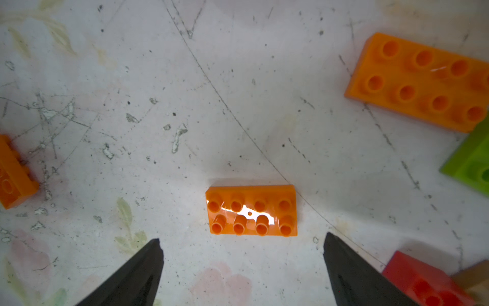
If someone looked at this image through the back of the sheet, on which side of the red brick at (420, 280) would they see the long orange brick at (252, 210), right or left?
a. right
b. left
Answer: a.
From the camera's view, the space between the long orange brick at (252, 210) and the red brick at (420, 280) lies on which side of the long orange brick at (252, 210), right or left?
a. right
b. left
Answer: a.
